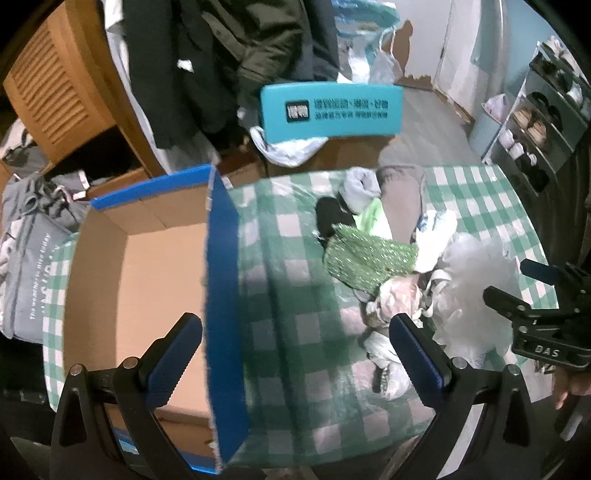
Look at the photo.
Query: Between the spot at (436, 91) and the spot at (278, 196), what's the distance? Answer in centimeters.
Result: Around 186.4 cm
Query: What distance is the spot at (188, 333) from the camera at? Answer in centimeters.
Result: Around 8.8 cm
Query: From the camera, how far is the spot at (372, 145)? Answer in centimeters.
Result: Around 53.9 cm
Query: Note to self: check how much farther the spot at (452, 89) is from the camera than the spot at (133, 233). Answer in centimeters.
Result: Around 72.7 cm
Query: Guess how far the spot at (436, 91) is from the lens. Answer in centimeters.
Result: Around 119.7 cm
